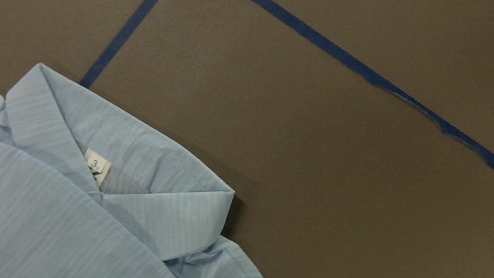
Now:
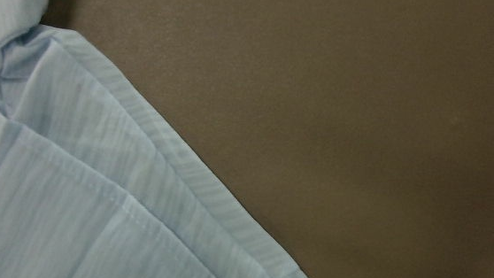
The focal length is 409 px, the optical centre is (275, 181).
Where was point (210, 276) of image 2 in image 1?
out of view
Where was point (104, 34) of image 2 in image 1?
[254, 251]
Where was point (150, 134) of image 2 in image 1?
out of view
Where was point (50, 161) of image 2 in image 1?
out of view
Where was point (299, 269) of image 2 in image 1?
out of view
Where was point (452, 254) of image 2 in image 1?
out of view
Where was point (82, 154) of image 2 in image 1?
out of view
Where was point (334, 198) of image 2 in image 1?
out of view
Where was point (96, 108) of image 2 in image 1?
out of view
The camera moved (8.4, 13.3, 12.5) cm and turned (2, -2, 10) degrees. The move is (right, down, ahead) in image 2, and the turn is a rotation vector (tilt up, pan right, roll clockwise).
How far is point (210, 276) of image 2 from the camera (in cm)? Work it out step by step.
Same point in image 1: out of view, so can't triangulate
Estimated depth: about 16.6 cm
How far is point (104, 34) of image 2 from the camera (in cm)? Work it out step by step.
Same point in image 1: (254, 251)
Lens distortion: small
With the camera's turn undone = (254, 251) rotated by (-2, 2, -10) degrees = (282, 267)
Parallax in y = 267 - 34 = 233 px
Pixels from centre = 267 - 181 = 86 px
Depth = (focal length * move down - pixels from centre * move ahead) / parallax = (409 * 13.3 - 86 * 12.5) / 233 = (5439.7 - 1075) / 233 = 4364.7 / 233 = 18.7 cm
